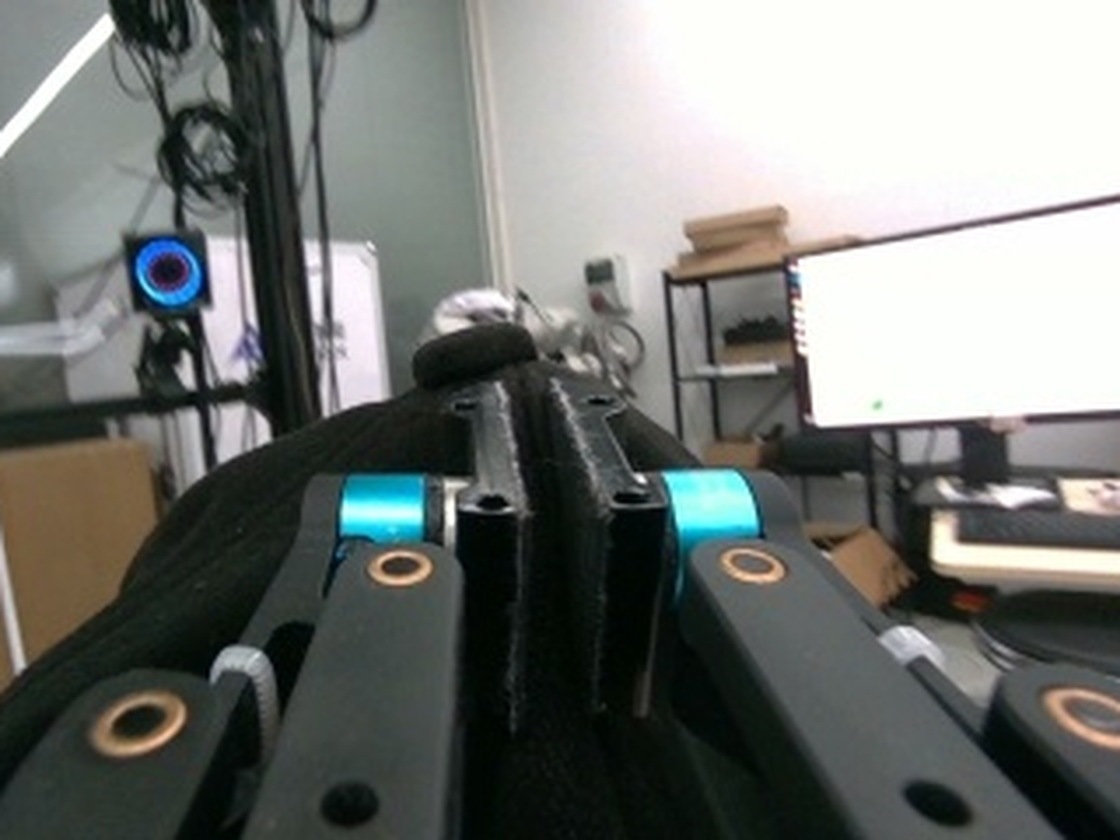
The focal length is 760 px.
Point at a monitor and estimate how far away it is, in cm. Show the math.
Pixel: (1006, 320)
Endpoints: (981, 223), (1016, 422)
Size in pixels = sqrt((1016 - 981)^2 + (422 - 223)^2) = 202 px
True size ≈ 35.6 cm
Distance = focal length * true size / size in pixels = 760 * 35.6 / 202 = 133.9 cm
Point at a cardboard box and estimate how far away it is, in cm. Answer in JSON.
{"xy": [852, 544], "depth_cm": 235.6}
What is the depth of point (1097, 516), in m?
1.17
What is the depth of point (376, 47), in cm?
342.4
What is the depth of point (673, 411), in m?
3.27
